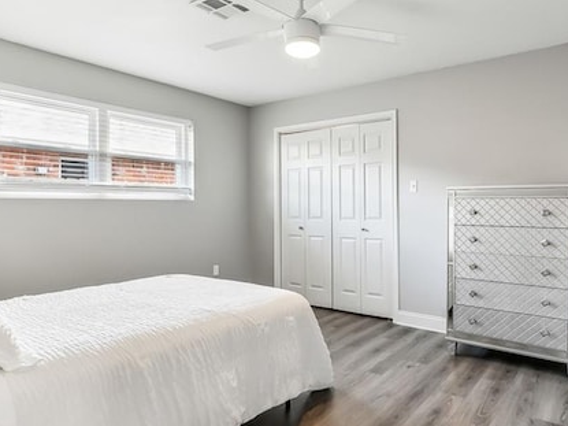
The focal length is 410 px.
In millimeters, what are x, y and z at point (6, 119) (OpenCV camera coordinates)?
(-2132, -734, 3511)

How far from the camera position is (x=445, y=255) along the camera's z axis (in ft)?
11.9

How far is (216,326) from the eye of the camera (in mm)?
2039

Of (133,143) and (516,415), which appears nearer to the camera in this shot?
(516,415)

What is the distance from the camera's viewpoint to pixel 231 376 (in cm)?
202

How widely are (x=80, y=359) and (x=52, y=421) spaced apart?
0.21 metres

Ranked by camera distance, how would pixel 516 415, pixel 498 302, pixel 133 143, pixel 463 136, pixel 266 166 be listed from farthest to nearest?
pixel 266 166, pixel 133 143, pixel 463 136, pixel 498 302, pixel 516 415

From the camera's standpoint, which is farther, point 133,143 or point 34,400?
point 133,143

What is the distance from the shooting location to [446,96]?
3.60 m

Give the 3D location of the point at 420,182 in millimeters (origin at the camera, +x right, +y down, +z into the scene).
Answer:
(1338, -293, 3793)

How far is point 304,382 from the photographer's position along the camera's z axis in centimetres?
237

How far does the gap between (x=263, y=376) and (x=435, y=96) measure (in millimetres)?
2914

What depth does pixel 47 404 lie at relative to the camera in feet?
4.89

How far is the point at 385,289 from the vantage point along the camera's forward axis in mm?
4175

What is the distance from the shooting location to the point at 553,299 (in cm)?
262

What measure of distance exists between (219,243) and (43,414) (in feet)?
11.7

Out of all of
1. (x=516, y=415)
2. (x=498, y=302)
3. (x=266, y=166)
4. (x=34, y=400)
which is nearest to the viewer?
(x=34, y=400)

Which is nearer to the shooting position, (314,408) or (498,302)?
(314,408)

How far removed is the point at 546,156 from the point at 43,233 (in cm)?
417

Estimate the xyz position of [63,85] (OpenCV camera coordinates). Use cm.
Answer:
(-185, -110, 377)

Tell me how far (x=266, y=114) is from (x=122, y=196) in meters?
1.96

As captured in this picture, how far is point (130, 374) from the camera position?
171 centimetres

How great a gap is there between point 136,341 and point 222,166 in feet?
11.3
